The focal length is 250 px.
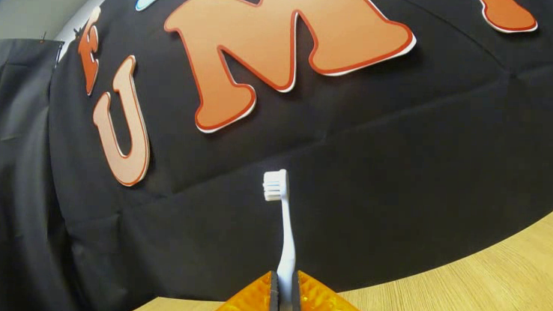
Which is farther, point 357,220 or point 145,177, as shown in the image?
point 145,177

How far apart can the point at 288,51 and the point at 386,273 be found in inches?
16.99

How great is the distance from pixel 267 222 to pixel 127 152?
0.372 metres

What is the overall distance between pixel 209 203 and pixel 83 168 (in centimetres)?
51.5

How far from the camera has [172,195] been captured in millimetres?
443

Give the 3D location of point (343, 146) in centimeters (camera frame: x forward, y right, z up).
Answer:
(31.7, 9.1, 1.5)

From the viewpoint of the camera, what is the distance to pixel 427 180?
28.5 centimetres

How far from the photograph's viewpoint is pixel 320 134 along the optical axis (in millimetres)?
324

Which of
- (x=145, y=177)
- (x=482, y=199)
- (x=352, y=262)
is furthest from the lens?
(x=145, y=177)

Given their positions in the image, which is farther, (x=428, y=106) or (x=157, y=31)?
(x=157, y=31)

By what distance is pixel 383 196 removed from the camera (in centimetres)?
31.2

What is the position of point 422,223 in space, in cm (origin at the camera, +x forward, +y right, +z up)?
(29.8, 22.0, -11.3)

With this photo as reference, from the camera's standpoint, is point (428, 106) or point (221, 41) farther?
point (221, 41)

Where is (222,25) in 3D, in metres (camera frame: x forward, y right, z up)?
(0.333, -0.088, 0.245)

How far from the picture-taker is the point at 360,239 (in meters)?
0.335

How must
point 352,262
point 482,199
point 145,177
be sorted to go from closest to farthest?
point 482,199 → point 352,262 → point 145,177

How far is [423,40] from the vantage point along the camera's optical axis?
0.244 m

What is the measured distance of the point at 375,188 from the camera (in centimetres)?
31.3

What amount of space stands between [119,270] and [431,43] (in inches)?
36.63

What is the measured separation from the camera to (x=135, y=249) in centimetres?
54.8

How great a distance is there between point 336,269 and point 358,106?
30.1 cm

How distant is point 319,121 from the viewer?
12.62 inches

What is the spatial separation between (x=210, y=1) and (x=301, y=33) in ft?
0.648
